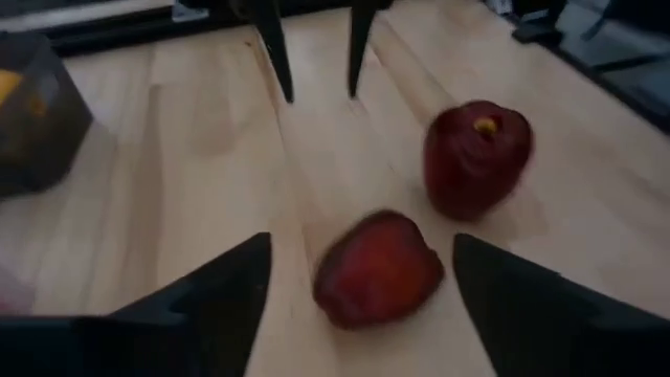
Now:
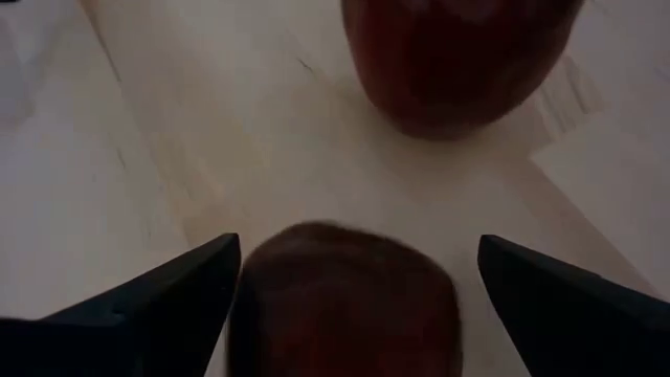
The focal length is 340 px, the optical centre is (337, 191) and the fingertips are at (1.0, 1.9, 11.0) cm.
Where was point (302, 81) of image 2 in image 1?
[388, 175]
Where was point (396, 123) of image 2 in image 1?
[436, 205]
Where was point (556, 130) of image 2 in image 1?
[525, 232]
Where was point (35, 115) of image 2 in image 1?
[236, 150]
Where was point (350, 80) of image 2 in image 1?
[415, 180]
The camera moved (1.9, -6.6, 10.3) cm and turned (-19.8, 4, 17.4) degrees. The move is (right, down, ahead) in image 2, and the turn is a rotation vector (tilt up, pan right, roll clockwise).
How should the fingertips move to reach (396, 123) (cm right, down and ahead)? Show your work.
Same point in image 1: (436, 205)
Lens distortion: small
Corrected for the turn = (436, 205) rotated by (19.8, -4, -17.4) degrees = (397, 58)
Shift in y = 58 - 123 = -65 px
Pixels from centre = 58 - 191 = -133 px
Depth = (focal length × move down - pixels from centre × move ahead) / shift = (340 × (-6.6) - (-133) × 10.3) / (-65) = (-2244 - (-1369.9)) / (-65) = -874.1 / (-65) = 13.4 cm
Right of the camera = (x - centre x) × depth / focal length = (396 - 337) × 13.4 / 340 = 2.3 cm
Down from the camera = (y - centre y) × depth / focal length = (123 - 191) × 13.4 / 340 = -2.7 cm
From the fingertips = (right, down, depth) - fingertips = (2.3, -2.7, 13.4) - (1.0, 1.9, 11.0) = (1.3, -4.6, 2.4) cm
Between the fingers? no
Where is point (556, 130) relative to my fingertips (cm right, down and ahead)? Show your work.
Same point in image 1: (525, 232)
Lens distortion: small
Corrected for the turn = (525, 232) rotated by (19.8, -4, -17.4) degrees = (489, 59)
Shift in y = 59 - 130 = -71 px
Pixels from centre = 59 - 191 = -132 px
Depth = (focal length × move down - pixels from centre × move ahead) / shift = (340 × (-6.6) - (-132) × 10.3) / (-71) = (-2244 - (-1359.6)) / (-71) = -884.4 / (-71) = 12.5 cm
Right of the camera = (x - centre x) × depth / focal length = (556 - 337) × 12.5 / 340 = 8.1 cm
Down from the camera = (y - centre y) × depth / focal length = (130 - 191) × 12.5 / 340 = -2.2 cm
From the fingertips = (right, down, depth) - fingertips = (8.1, -2.2, 12.5) - (1.0, 1.9, 11.0) = (7.1, -4.1, 1.5) cm
Between the fingers? no
